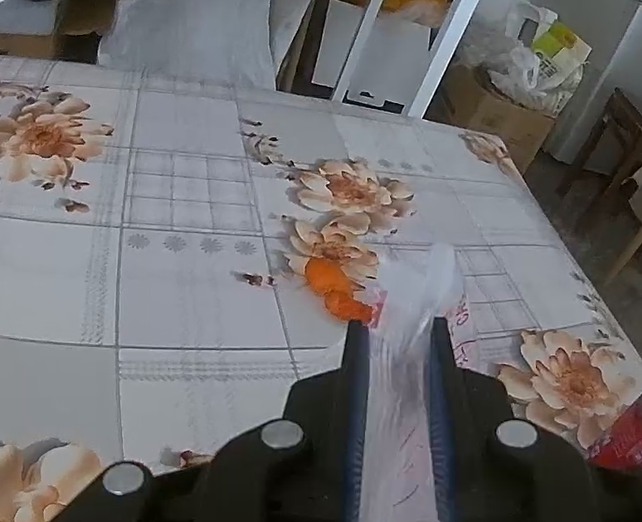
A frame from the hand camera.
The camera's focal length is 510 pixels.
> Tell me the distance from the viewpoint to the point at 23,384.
approx. 8.9 inches
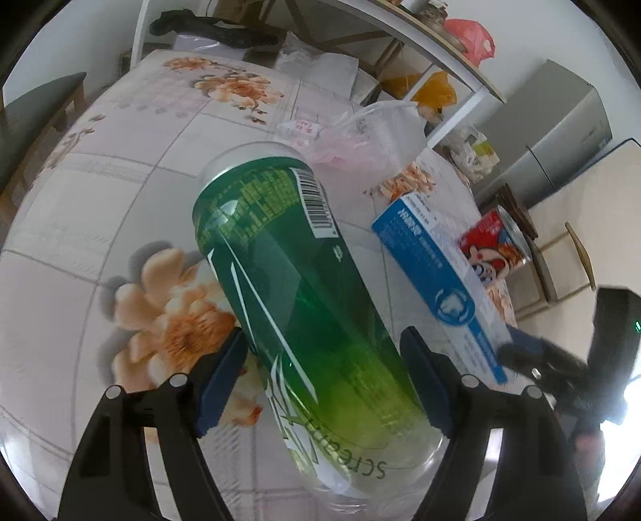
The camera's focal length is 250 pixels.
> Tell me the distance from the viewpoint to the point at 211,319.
approx. 4.9 inches
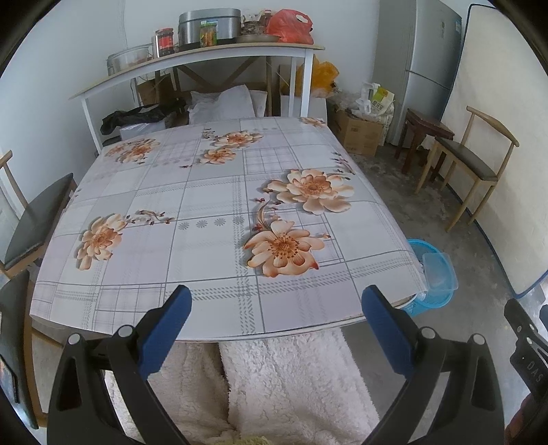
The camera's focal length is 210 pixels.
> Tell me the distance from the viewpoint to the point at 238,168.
approx. 14.1 inches
